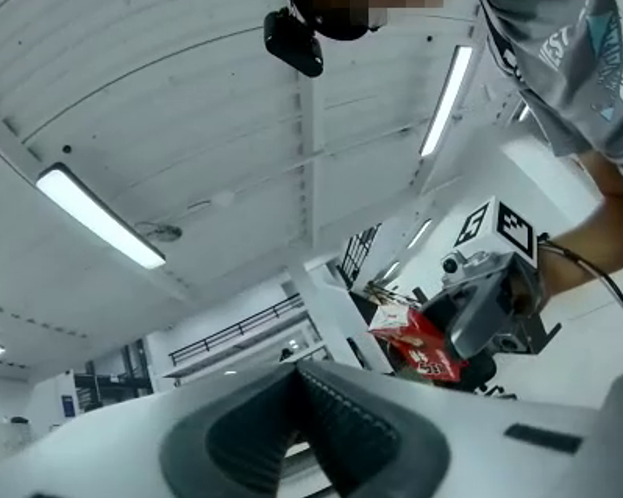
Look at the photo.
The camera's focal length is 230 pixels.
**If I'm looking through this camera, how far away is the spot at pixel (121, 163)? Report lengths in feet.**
4.4 ft

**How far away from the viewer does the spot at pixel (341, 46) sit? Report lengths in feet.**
4.7 ft

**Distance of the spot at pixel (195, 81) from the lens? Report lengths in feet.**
4.0 ft

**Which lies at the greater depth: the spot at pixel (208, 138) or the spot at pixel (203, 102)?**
the spot at pixel (208, 138)

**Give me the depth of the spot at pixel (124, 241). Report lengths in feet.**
4.8 ft

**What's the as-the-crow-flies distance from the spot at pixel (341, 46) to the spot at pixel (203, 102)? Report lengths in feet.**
3.6 ft

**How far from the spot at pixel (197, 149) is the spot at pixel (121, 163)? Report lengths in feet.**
1.9 ft

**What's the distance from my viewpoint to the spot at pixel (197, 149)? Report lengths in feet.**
5.3 ft

